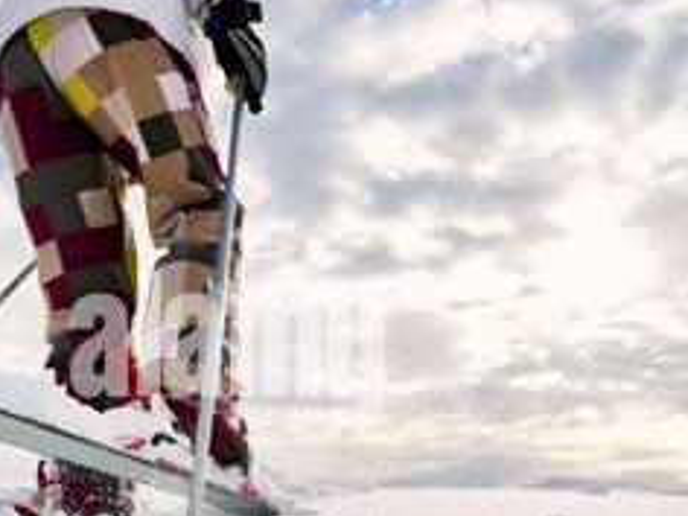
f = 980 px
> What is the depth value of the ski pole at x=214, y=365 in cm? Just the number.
184
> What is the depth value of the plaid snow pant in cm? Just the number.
231
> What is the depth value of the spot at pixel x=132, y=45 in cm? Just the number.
215
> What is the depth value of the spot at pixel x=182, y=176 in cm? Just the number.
220
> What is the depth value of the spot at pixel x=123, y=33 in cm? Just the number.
215
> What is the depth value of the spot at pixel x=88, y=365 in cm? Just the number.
228
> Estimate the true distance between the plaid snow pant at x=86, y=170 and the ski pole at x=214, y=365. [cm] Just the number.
74
